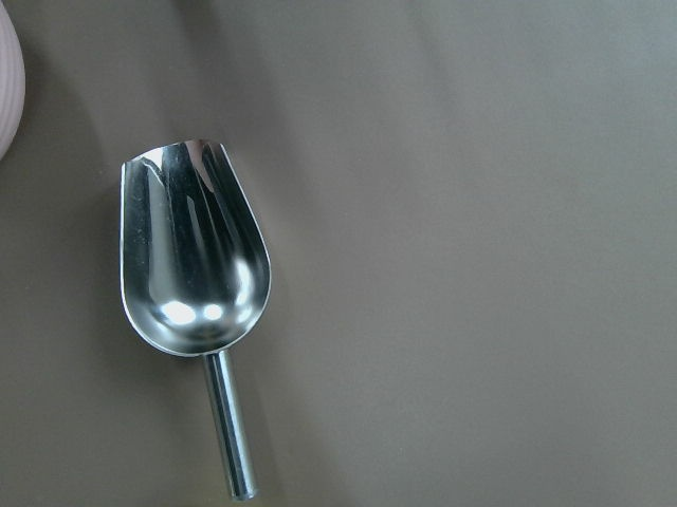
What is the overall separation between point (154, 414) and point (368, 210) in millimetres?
219

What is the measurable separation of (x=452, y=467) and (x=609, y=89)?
0.300m

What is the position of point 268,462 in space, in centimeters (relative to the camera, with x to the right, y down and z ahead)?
(-5.4, 15.7, 36.5)

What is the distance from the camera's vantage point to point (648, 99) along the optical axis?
35.2 cm

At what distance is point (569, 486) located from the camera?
1.205 ft

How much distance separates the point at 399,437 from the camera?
0.365 meters

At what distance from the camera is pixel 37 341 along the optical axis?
1.179 feet

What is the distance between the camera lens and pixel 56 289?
1.173 ft

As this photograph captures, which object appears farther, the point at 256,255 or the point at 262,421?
the point at 262,421

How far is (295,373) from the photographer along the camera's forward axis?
36.2 centimetres

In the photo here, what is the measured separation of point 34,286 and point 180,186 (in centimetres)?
13.4

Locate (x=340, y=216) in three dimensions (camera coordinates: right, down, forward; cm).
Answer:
(0.0, -2.6, 35.5)

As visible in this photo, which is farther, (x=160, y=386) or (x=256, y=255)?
(x=160, y=386)

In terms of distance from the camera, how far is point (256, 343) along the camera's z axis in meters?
0.361

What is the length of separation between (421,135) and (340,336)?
0.518ft

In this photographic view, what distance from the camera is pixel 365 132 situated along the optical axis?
1.154ft

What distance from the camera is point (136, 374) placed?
1.185 feet

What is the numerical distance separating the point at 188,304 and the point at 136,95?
0.509 ft

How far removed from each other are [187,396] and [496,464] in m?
0.236

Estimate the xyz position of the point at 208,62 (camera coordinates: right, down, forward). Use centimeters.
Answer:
(-9.3, -13.5, 34.9)
